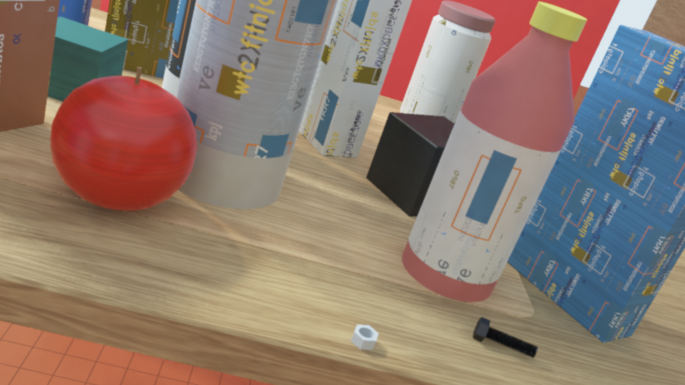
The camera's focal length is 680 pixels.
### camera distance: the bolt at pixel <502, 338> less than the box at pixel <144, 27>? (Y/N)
Y.

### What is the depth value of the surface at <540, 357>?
41.8 cm.

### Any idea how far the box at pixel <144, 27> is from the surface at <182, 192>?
22.9 cm.

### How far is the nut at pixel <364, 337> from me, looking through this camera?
37.0 cm.

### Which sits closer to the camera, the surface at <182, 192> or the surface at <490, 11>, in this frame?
The surface at <182, 192>.

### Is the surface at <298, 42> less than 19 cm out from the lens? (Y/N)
N.

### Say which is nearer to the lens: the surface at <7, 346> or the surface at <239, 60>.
The surface at <239, 60>.

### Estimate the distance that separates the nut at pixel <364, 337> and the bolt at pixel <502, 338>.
9.4 cm.

